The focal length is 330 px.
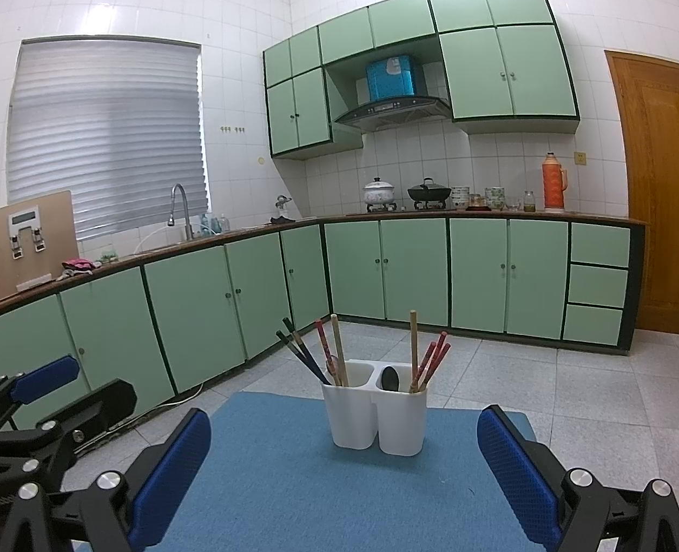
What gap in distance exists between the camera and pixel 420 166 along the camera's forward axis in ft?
8.062

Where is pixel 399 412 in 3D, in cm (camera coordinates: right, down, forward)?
(8.0, 18.0, 41.1)

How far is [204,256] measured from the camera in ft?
5.341

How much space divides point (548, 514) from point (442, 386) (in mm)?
1557

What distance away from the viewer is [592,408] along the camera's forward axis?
1.059 metres

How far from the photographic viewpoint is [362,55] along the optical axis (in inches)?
80.28

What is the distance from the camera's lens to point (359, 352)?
195.5cm

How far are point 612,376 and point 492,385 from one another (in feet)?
2.358

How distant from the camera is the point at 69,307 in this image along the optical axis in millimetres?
1056

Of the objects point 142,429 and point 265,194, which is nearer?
point 142,429

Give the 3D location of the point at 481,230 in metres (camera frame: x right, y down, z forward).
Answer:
(0.818, -0.280, 1.792)

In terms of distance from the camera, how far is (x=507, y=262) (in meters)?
1.743

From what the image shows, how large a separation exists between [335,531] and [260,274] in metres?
1.737

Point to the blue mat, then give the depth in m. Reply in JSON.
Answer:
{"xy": [344, 530], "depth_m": 0.309}

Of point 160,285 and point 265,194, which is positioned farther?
point 265,194

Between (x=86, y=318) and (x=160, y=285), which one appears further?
(x=160, y=285)

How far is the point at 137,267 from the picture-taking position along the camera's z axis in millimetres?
1329

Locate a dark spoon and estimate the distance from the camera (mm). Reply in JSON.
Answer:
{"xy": [390, 379], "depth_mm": 460}

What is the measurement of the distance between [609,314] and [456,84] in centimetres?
162.6
